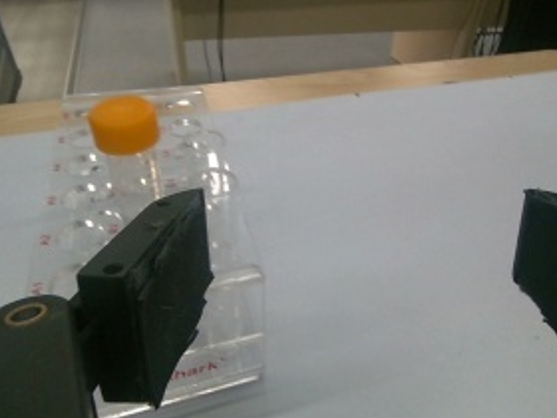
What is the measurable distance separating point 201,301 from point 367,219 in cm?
20.8

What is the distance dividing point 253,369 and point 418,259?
0.123 metres

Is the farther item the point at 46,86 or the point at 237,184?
the point at 46,86

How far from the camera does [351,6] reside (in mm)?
1520

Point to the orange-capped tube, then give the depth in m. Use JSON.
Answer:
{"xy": [126, 128], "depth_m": 0.140}

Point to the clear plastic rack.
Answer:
(225,299)

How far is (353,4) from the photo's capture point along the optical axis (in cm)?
151.5

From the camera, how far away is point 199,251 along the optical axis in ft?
0.301

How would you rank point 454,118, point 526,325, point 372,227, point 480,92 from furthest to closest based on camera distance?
point 480,92 > point 454,118 > point 372,227 > point 526,325

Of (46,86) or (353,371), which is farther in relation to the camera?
(46,86)

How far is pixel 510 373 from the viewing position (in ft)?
0.661

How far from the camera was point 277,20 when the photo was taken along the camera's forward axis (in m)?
1.496

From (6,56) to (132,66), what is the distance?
56.3 centimetres

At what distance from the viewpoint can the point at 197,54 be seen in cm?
153.1

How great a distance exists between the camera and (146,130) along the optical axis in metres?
0.145

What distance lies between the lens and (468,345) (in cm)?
21.4

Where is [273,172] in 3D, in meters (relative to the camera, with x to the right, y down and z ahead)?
(-0.003, -0.028, 0.326)

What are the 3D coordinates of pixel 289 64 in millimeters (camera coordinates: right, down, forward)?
(58, -719, 2156)

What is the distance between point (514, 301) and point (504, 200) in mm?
97
